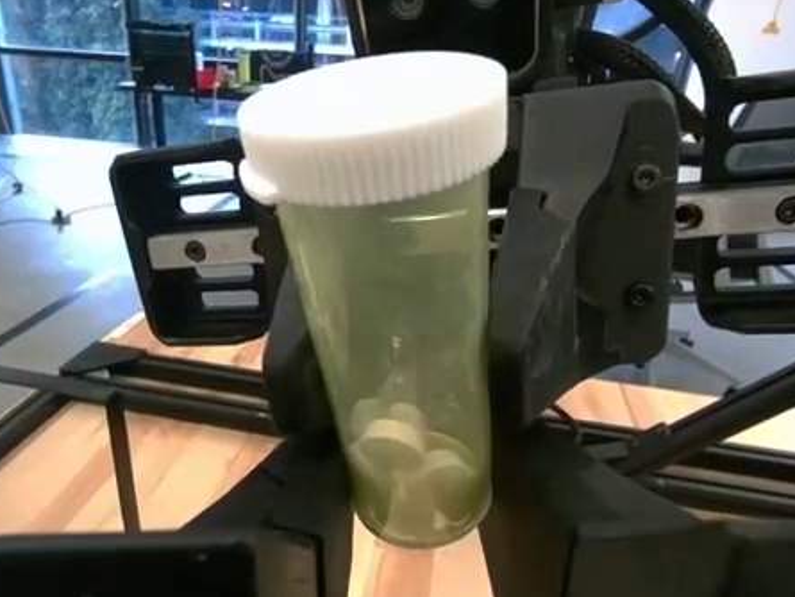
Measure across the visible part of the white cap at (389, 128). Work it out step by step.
True size ≈ 2.8 cm
Endpoints: (240, 134), (506, 124)
Size in the image = √((506 − 240)² + (134 − 124)²) = 266 px
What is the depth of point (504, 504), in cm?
8.0
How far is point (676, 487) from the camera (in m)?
0.47
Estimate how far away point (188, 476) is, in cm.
47.0
